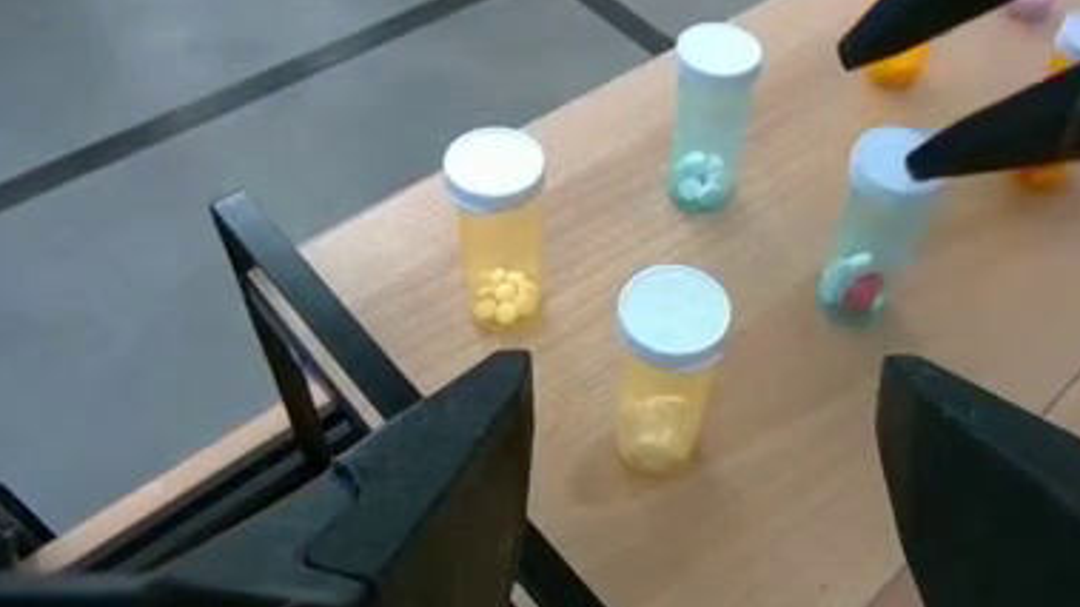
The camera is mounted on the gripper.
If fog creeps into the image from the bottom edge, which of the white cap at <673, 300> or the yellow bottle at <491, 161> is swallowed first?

the white cap

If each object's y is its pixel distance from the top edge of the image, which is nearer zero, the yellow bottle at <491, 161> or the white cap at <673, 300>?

the yellow bottle

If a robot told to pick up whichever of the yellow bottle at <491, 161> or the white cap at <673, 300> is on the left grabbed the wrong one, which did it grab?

the white cap

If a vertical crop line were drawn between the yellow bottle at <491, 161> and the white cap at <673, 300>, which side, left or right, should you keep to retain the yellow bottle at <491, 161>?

left

